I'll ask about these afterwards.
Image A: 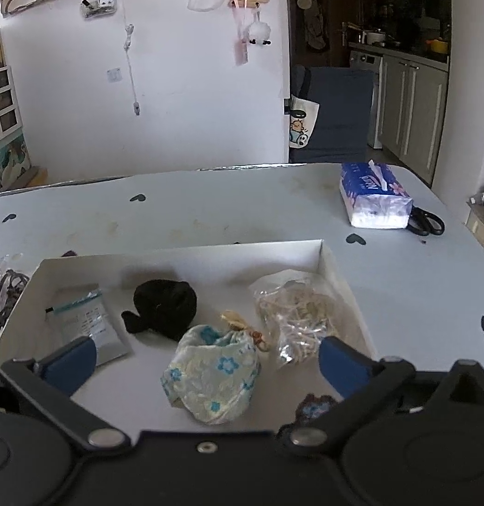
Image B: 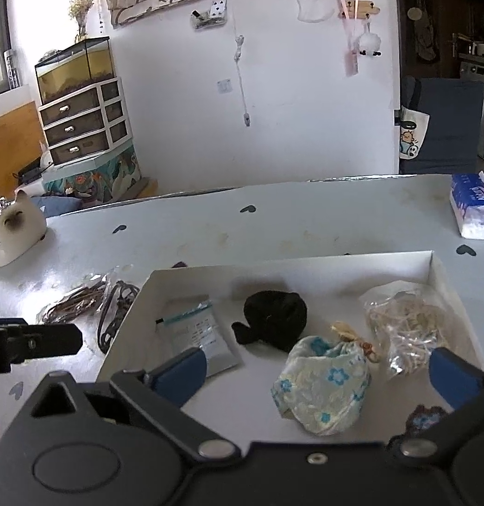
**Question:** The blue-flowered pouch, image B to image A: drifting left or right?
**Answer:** left

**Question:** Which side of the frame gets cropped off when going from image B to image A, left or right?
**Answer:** left

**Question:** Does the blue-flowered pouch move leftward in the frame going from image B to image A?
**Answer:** yes

